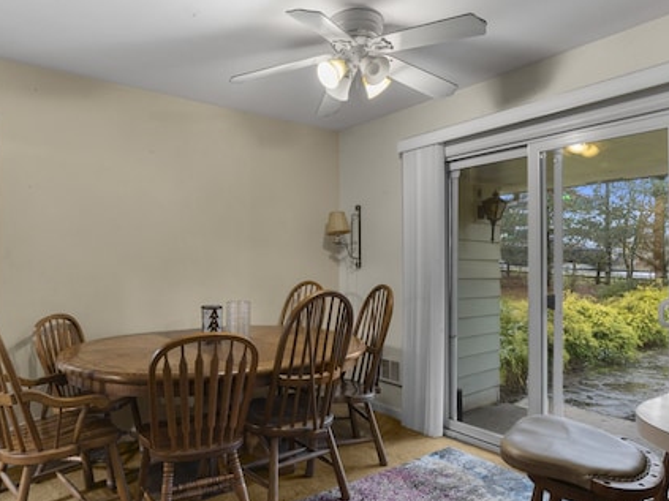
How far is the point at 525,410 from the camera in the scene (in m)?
3.21

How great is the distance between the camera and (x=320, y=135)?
166 inches

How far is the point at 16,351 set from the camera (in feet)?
8.69

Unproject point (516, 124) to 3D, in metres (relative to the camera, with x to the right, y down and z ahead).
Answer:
(1.10, -0.77, 3.03)

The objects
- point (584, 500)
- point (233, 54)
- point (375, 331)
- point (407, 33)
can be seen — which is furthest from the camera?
point (375, 331)

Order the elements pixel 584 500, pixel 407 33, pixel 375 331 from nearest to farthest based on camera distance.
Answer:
pixel 584 500 < pixel 407 33 < pixel 375 331

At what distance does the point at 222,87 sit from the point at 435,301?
2093 mm

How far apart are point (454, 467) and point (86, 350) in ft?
7.23

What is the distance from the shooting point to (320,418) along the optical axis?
7.60 ft

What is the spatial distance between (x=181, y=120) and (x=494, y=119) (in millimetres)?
2132

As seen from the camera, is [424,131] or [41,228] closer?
[41,228]

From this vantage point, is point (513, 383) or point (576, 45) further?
point (513, 383)

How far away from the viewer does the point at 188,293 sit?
11.1 ft

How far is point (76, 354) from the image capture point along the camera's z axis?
91.4 inches

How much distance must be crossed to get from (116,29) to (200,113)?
1.12 m

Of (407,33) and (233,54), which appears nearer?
(407,33)

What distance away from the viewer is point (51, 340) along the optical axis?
2.64 m

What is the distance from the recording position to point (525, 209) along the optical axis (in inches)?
125

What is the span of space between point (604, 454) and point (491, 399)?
2.09 m

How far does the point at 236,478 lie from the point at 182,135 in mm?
2378

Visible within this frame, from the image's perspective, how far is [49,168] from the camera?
2.81 meters

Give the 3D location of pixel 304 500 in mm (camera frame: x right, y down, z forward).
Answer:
(-161, 1276, 2392)

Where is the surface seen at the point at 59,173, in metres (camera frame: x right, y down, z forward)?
(-1.73, -0.49, 2.84)
